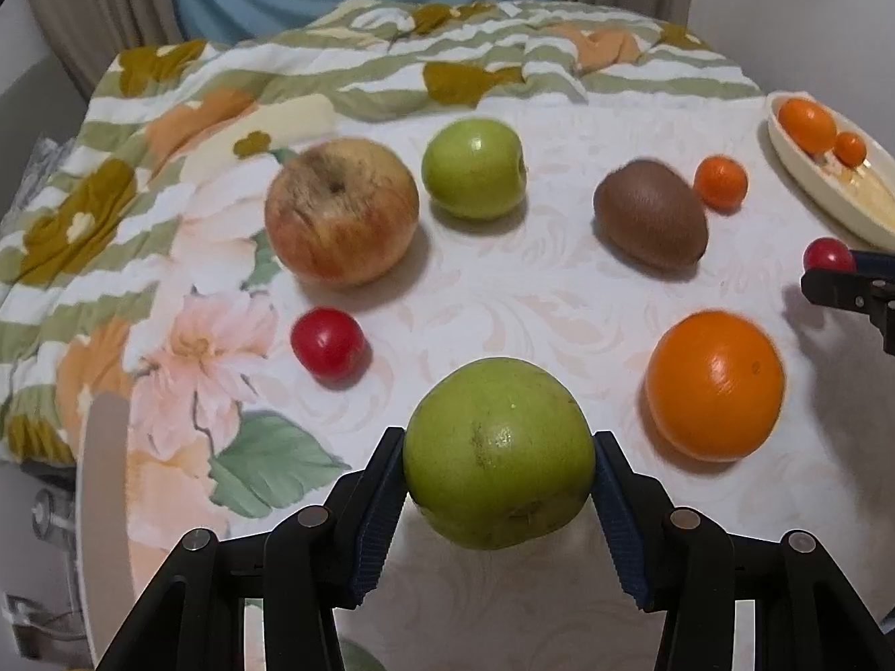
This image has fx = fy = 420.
object width the green apple at pixel (497, 448) (meters) = 0.047
camera range to the green apple at pixel (497, 448) (meters) = 0.088
depth of the large russet apple at pixel (341, 205) (meters) = 0.153
the cherry tomato at pixel (329, 344) depth (meters) = 0.158
